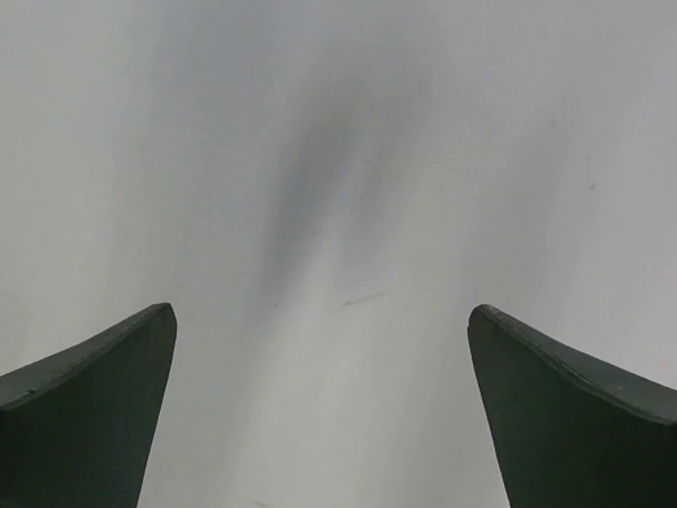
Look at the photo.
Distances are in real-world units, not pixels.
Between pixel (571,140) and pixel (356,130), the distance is 4.9 inches.
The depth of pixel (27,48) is 10.5 inches.
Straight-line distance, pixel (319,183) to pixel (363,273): 2.2 inches.
